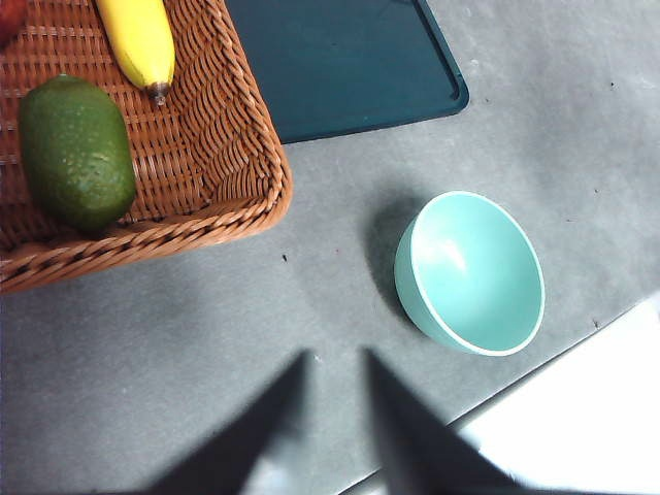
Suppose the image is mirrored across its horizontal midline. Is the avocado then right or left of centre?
Left

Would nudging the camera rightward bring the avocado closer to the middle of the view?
No

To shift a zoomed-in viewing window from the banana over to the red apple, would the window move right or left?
Left

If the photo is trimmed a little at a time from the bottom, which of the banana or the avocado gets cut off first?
The avocado

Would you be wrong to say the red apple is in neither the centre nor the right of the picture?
No

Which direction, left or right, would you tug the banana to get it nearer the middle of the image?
Right

